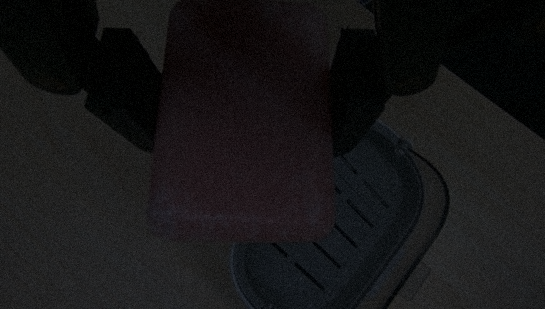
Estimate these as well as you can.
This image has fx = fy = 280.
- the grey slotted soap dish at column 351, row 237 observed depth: 6.8 inches.
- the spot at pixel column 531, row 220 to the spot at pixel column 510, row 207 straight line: 0.7 inches.
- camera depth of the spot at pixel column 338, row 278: 6.6 inches.
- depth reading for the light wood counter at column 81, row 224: 7.6 inches.
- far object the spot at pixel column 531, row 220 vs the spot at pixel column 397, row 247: The spot at pixel column 531, row 220.
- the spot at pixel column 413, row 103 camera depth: 8.9 inches.
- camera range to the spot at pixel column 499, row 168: 8.6 inches.
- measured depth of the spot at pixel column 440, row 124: 8.8 inches.
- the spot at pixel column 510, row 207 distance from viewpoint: 8.3 inches.
